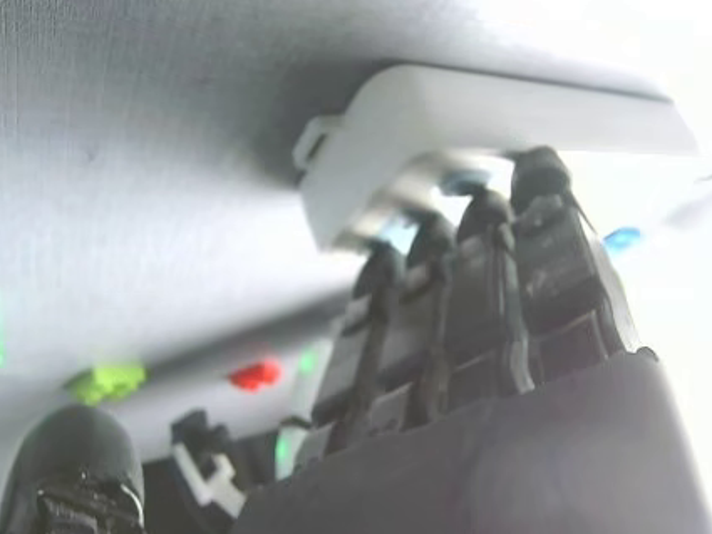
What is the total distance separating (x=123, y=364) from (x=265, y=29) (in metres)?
0.29

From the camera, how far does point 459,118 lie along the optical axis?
193mm

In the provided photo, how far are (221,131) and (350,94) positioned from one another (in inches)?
1.85

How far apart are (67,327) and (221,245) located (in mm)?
103

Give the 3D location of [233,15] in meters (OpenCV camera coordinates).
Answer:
(-0.033, -0.067, 0.159)

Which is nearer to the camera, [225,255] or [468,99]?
[468,99]

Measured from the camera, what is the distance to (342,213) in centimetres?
20.8

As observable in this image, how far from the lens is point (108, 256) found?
0.24 metres

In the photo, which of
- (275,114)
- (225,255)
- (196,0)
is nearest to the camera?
(196,0)

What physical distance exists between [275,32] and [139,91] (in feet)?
0.14

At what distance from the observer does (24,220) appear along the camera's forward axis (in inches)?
8.02

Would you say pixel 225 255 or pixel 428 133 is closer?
pixel 428 133

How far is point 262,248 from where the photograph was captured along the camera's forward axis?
0.953ft

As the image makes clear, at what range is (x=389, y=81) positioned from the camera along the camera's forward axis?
195 mm

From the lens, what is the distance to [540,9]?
7.73 inches

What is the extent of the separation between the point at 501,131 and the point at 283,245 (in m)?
0.14

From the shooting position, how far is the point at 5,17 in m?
0.14

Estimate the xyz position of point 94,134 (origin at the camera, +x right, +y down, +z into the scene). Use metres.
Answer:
(-0.082, -0.041, 0.179)

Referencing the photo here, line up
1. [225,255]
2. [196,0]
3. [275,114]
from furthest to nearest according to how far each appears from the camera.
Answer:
[225,255] → [275,114] → [196,0]

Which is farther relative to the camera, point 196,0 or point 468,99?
point 468,99

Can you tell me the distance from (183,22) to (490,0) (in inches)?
3.73

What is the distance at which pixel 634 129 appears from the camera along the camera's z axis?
0.784 feet

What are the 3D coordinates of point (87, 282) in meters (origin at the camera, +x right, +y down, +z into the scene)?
(-0.125, 0.007, 0.258)
